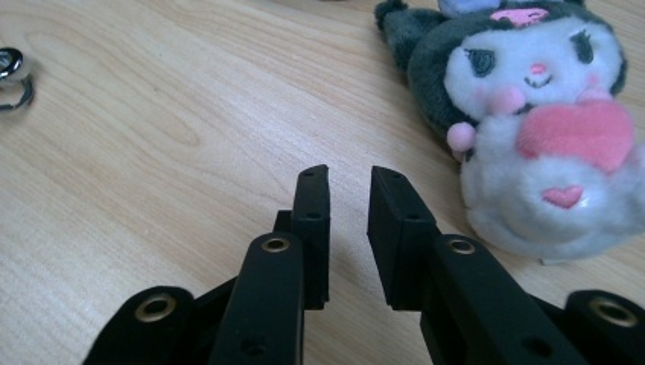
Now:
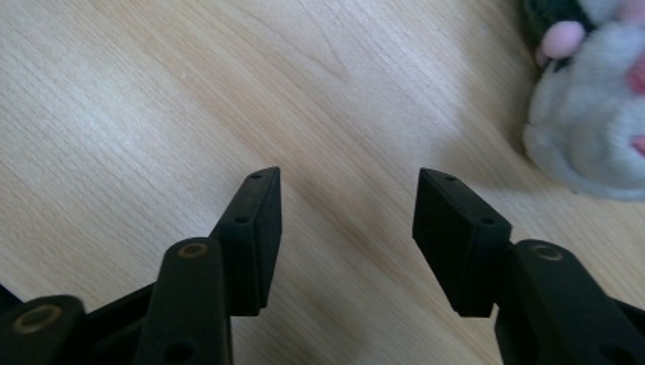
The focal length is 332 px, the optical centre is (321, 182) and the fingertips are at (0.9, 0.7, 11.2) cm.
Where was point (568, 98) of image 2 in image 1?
[484, 177]
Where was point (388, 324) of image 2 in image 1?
out of view
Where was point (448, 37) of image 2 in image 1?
[376, 156]
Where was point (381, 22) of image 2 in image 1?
[317, 155]
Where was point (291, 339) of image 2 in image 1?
out of view
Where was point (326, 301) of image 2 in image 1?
out of view
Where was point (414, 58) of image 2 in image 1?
[353, 178]
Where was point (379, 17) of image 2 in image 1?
[315, 152]
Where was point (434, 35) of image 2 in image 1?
[364, 157]
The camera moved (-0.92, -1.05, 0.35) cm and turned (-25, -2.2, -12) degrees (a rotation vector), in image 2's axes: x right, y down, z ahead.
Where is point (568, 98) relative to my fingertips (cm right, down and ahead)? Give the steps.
Same point in image 1: (484, 177)
Lens distortion: small
Without the rotation = (484, 177) rotated by (25, 2.2, 12) degrees = (529, 62)
Disparity in x = 529 - 568 = -39 px
Pixels from centre = 529 - 321 = 208 px
Depth = (focal length * move right - pixels from centre * move ahead) / disparity = (332 * (-0.92) - 208 * 0.35) / (-39) = (-305.44 - 72.8) / (-39) = -378.24 / (-39) = 9.7 cm
Right of the camera = (x - centre x) * depth / focal length = (568 - 321) * 9.7 / 332 = 7.2 cm
Down from the camera = (y - centre y) * depth / focal length = (98 - 182) * 9.7 / 332 = -2.5 cm
From the fingertips = (right, down, depth) - fingertips = (7.2, -2.5, 9.7) - (0.9, 0.7, 11.2) = (6.3, -3.2, -1.5) cm
Between the fingers? no
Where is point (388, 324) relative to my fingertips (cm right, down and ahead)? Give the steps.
Same point in image 1: out of view, so can't triangulate
Estimated depth: about 12.2 cm
Right of the camera = (x - centre x) * depth / focal length = (388 - 321) * 12.2 / 332 = 2.5 cm
Down from the camera = (y - centre y) * depth / focal length = (324 - 182) * 12.2 / 332 = 5.2 cm
From the fingertips = (right, down, depth) - fingertips = (2.5, 5.2, 12.2) - (0.9, 0.7, 11.2) = (1.6, 4.5, 1.0) cm
Between the fingers? no
